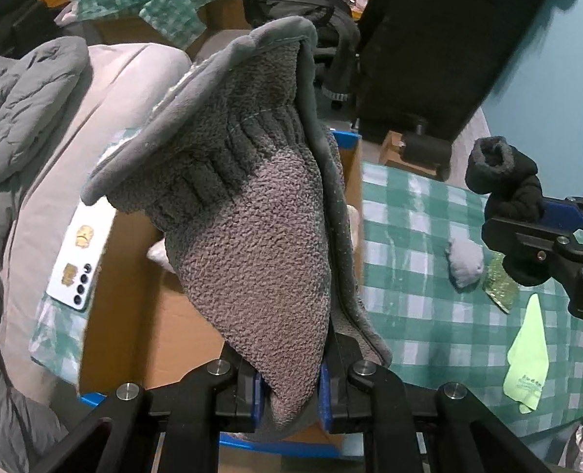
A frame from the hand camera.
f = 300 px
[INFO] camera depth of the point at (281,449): 179 mm.
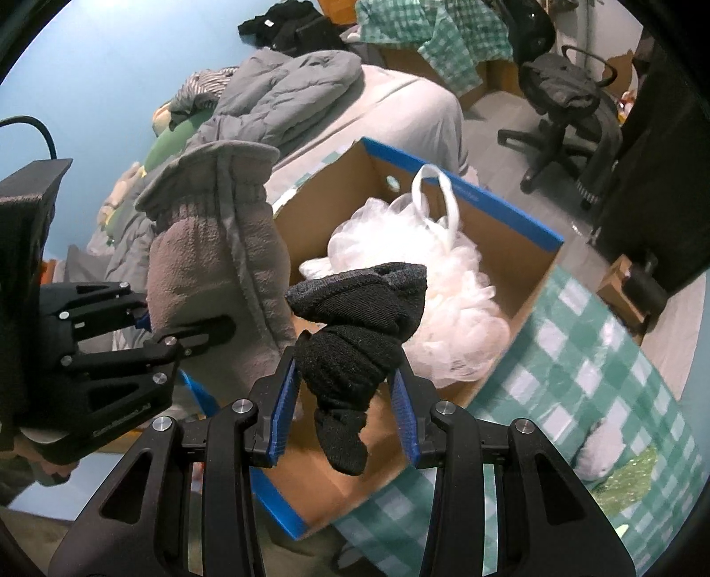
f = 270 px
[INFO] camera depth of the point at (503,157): 1076 mm.
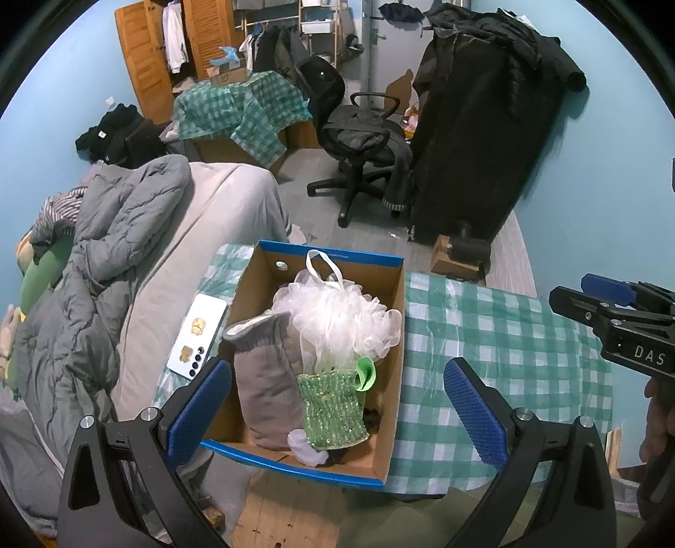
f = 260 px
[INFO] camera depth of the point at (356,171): 1400 mm.
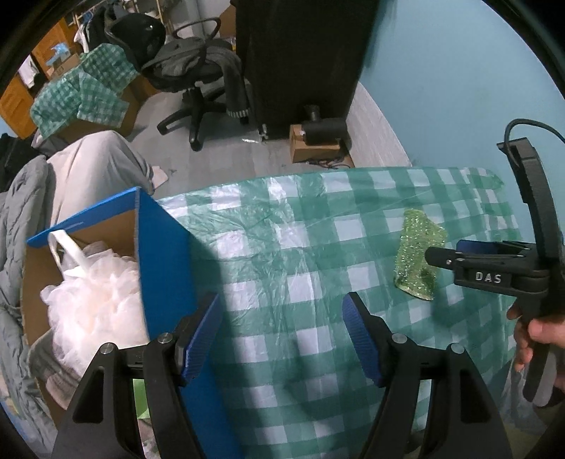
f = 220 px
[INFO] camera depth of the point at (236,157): 1092 mm.
